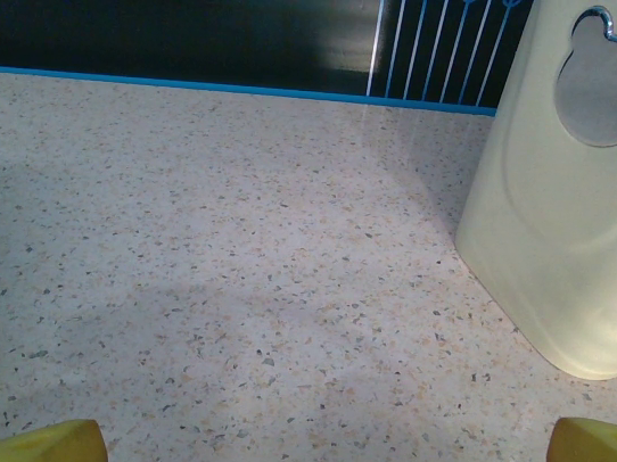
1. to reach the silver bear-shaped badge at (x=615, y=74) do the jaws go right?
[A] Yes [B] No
[A]
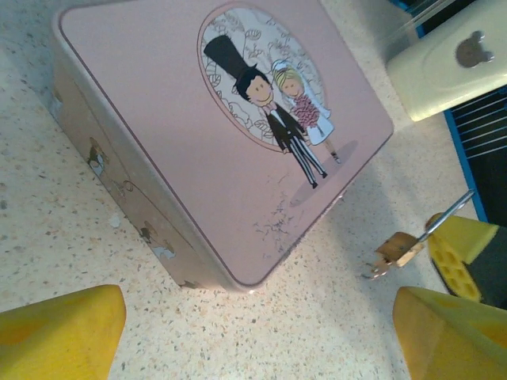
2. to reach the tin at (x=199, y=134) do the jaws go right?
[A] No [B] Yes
[A]
